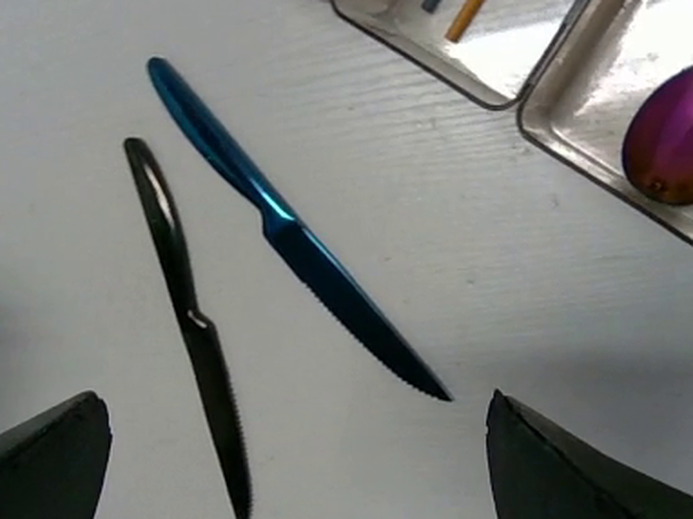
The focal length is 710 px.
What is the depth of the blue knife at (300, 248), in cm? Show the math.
True span ~ 20.8 cm
Opposite edges: (147, 67), (424, 393)
Apparent span = sqrt((424 - 147)**2 + (393 - 67)**2) = 428 px
Distance from the camera = focal length * true span / apparent span = 710 * 20.8 / 428 = 34.5 cm
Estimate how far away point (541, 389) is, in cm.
30.5
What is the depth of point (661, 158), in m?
0.241
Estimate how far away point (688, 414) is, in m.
0.282
